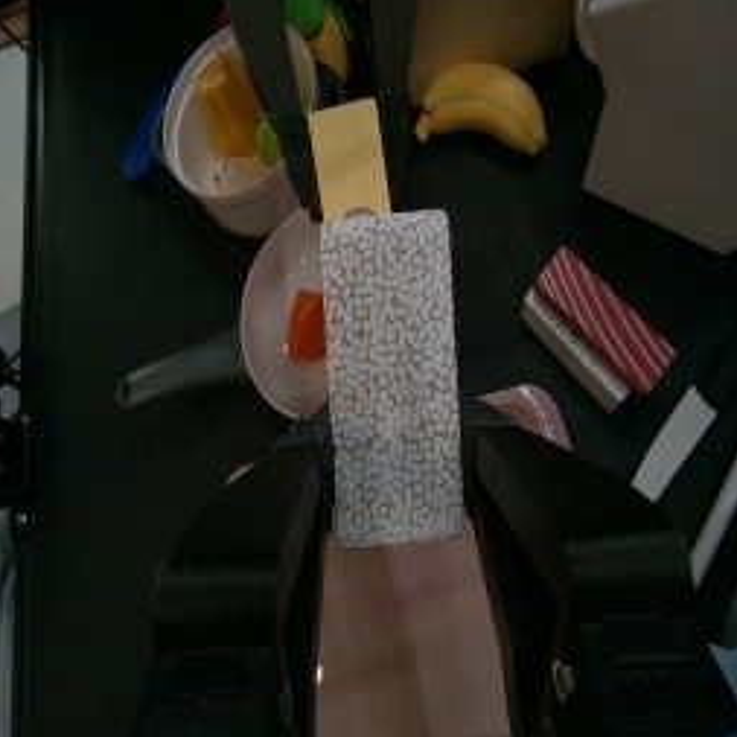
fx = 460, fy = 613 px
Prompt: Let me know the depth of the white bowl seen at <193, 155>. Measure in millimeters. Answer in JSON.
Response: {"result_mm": 362}

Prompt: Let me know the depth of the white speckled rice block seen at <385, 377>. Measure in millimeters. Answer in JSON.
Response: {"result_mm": 114}

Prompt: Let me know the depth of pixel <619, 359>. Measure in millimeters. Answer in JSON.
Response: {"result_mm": 251}

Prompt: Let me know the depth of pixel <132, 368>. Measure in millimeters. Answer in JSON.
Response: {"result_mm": 364}

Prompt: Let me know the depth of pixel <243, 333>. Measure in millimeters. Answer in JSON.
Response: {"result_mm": 316}

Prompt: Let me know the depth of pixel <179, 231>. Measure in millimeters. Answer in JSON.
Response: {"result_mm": 396}

